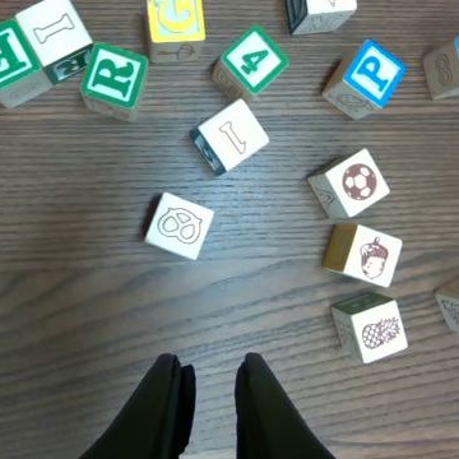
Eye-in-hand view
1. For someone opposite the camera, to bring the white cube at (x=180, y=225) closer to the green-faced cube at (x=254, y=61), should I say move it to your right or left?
left
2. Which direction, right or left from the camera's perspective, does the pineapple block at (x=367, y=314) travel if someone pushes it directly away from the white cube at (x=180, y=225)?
right
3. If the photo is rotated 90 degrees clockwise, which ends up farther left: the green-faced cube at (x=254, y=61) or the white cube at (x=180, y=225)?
the white cube
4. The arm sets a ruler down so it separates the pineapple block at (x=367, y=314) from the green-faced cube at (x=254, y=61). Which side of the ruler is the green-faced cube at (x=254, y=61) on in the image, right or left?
left
